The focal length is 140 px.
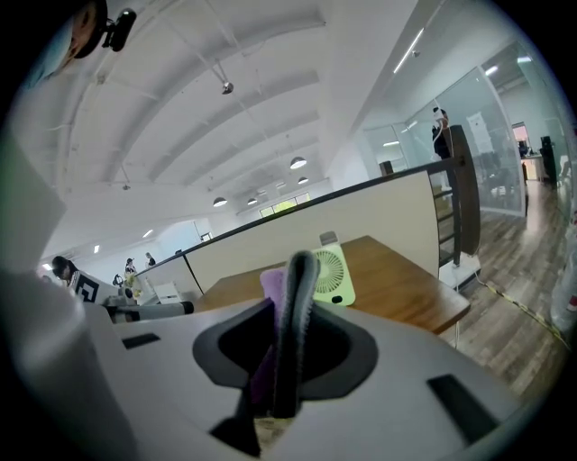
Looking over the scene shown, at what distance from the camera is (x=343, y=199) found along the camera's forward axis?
2.269 ft

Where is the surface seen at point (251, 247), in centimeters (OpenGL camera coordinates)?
(-23.9, -9.8, -81.3)

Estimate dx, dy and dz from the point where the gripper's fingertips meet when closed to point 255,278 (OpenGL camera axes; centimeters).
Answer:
(-17.7, -20.1, -58.6)

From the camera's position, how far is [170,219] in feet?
12.76

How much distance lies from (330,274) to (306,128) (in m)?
5.07

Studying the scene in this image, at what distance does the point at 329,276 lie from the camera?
33.7 cm

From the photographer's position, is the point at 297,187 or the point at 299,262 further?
the point at 297,187

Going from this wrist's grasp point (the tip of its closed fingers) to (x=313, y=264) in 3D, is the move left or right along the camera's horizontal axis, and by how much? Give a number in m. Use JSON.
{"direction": "right", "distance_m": 0.023}

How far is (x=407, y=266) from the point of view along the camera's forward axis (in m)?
0.34

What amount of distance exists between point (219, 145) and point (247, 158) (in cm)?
119.7

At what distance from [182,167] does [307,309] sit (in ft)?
17.51

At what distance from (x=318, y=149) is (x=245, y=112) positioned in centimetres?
363.5

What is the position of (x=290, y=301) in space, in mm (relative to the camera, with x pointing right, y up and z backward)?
(0, -45, -82)

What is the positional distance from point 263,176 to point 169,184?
3.85 metres

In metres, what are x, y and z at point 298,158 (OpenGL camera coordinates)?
(0.273, 2.274, -3.900)

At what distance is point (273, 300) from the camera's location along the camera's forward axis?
9.3 centimetres

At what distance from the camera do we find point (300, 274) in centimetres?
9.3

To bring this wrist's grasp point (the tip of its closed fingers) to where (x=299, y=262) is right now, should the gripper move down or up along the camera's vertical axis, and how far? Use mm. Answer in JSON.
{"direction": "up", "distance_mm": 31}

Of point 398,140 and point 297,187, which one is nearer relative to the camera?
point 398,140

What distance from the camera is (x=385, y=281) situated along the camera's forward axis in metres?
0.33

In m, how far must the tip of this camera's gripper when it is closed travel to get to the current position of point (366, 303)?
0.30

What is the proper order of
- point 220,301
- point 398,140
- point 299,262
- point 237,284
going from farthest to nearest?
point 398,140 → point 237,284 → point 220,301 → point 299,262

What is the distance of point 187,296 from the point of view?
39.50 inches

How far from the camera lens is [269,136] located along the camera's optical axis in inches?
151.37

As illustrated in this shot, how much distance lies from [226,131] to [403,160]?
15.991 feet

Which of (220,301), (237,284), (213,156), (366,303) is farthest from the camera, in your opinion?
(213,156)

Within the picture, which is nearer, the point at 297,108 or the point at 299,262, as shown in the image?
the point at 299,262
